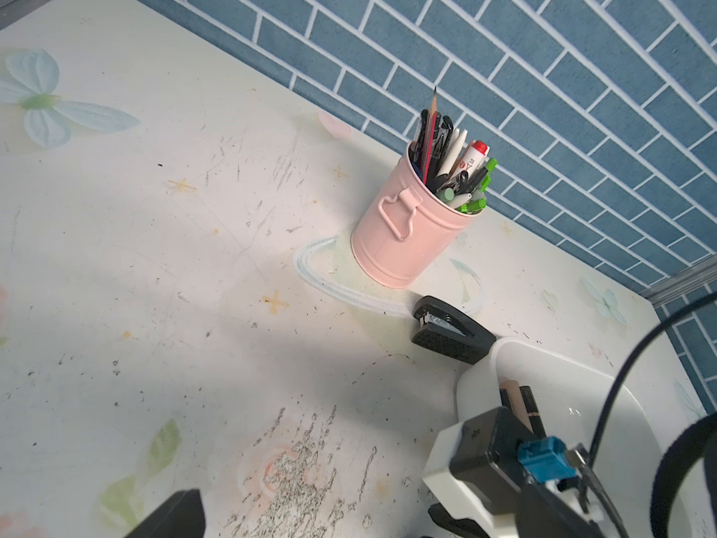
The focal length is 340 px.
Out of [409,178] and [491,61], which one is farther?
[491,61]

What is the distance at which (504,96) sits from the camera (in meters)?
0.524

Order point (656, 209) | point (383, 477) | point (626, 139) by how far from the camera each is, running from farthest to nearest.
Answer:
point (656, 209) → point (626, 139) → point (383, 477)

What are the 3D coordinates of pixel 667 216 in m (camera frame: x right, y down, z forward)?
(0.580, -0.090, 0.645)

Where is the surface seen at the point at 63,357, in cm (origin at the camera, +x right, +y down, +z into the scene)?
(-18.5, 5.2, 20.7)

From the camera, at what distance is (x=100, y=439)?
0.193 metres

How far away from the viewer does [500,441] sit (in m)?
0.141

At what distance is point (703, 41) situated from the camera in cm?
45.7

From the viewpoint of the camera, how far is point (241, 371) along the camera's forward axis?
0.252m

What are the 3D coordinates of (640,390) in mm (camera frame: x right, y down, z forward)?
(462, 186, 535)

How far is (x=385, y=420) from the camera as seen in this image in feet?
0.941

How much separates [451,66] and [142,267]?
46.5cm

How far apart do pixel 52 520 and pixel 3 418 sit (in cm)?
6.0

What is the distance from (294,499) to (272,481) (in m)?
0.019

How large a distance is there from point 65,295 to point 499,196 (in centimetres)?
64.0

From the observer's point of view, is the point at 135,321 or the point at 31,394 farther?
the point at 135,321

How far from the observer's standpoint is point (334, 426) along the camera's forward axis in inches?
10.35

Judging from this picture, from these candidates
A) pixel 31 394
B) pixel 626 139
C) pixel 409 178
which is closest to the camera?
pixel 31 394

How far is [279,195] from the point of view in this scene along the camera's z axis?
0.376 meters

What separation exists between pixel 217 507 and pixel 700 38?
709mm

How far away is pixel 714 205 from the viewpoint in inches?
24.45

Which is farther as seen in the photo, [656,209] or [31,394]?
[656,209]

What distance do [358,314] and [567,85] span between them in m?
0.448
